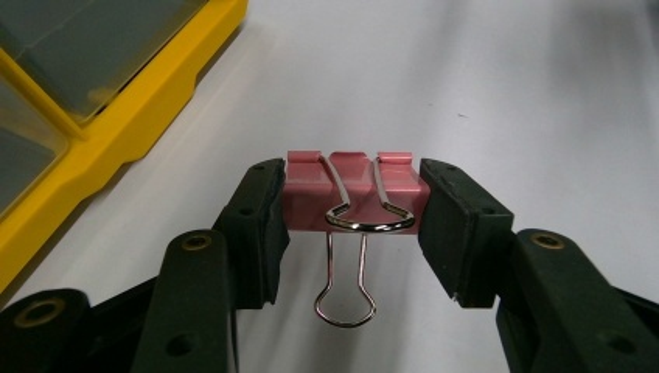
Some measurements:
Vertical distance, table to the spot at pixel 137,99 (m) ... 0.024
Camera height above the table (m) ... 0.146
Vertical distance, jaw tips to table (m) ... 0.048
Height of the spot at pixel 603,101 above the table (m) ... 0.000
